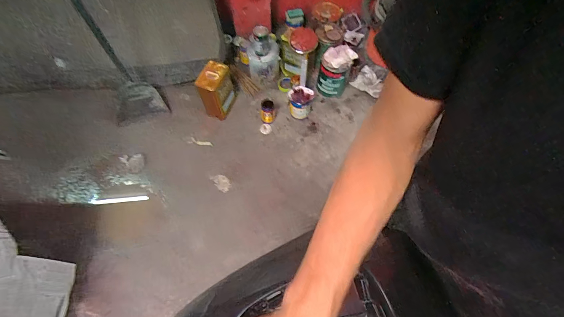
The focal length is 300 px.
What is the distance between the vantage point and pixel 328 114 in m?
1.558

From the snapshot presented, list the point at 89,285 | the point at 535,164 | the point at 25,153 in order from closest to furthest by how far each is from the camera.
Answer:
the point at 535,164 → the point at 89,285 → the point at 25,153

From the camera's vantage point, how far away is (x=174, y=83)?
1486mm

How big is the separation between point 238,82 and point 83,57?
0.683 m

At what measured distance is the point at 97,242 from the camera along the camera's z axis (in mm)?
1137

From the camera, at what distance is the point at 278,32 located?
6.102 ft

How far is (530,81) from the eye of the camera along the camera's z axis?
0.329 metres

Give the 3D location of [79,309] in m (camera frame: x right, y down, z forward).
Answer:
(-0.716, 0.535, 1.047)

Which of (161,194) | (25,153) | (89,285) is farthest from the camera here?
(25,153)

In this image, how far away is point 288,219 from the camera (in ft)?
4.321

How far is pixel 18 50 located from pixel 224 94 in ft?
2.793

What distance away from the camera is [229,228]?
1.288 metres

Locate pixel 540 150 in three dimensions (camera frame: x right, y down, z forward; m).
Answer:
(0.304, -0.009, 0.349)

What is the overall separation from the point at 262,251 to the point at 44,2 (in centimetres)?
128.9

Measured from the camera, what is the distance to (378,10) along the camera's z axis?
131.8cm

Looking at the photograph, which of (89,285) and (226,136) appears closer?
(89,285)

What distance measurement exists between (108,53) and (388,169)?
134.4 cm

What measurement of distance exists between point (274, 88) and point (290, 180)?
53.6 centimetres

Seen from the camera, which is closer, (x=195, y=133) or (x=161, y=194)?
(x=161, y=194)

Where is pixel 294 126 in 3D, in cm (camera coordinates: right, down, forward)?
(6.5, -16.9, 154.9)

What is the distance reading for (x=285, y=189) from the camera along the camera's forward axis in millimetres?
1399

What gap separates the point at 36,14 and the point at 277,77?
3.429 feet

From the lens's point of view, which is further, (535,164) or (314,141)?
(314,141)
